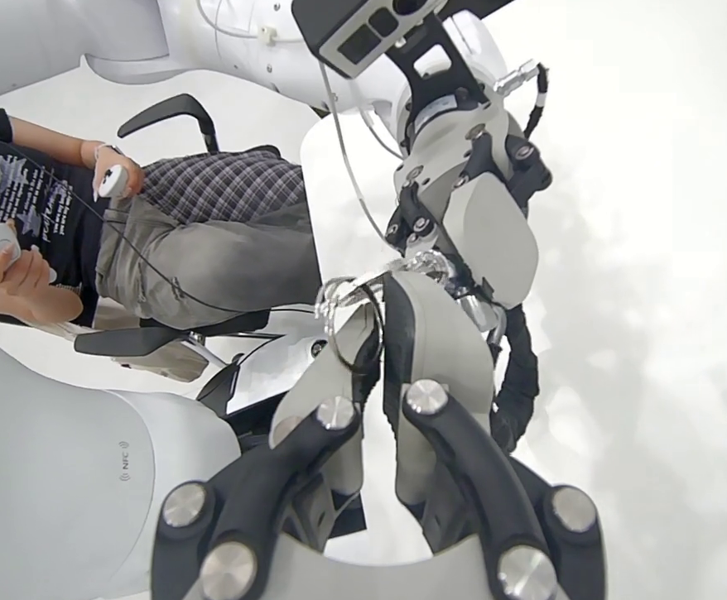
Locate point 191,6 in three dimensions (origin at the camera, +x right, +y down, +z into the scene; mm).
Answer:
(-140, -238, 319)

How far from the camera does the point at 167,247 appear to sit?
822 mm

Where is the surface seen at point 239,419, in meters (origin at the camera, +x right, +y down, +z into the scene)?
(-0.291, 0.276, 0.941)

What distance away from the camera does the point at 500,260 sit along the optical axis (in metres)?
0.178

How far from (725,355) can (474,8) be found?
3.433ft

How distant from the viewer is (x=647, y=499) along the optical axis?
0.323 metres

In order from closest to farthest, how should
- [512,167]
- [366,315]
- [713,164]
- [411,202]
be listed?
[366,315]
[512,167]
[411,202]
[713,164]

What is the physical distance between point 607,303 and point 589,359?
0.061 meters

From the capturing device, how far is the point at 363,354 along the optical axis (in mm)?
104

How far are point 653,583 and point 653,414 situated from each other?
146mm

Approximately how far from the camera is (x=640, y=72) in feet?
1.342

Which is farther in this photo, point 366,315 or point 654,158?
point 654,158

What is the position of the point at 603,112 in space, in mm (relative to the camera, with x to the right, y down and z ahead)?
(272, -216, 422)

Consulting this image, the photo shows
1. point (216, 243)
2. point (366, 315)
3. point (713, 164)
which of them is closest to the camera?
point (366, 315)

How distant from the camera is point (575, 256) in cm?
40.6

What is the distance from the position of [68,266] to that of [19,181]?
17.7 centimetres

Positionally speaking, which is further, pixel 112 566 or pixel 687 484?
pixel 112 566

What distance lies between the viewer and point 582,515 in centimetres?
6.5

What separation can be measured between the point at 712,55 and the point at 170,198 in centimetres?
92.7

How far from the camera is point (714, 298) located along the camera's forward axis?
331 millimetres

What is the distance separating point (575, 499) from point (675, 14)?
1.930 feet

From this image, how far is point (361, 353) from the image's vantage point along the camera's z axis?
0.104m

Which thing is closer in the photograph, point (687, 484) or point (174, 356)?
point (687, 484)
